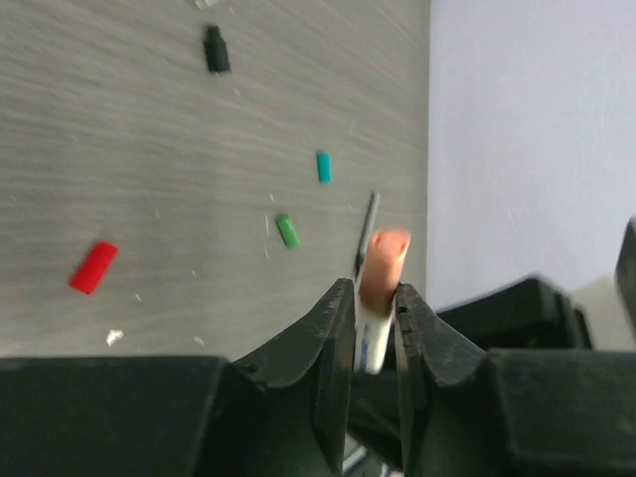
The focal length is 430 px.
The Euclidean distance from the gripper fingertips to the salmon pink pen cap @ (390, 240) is 1.0 inches.
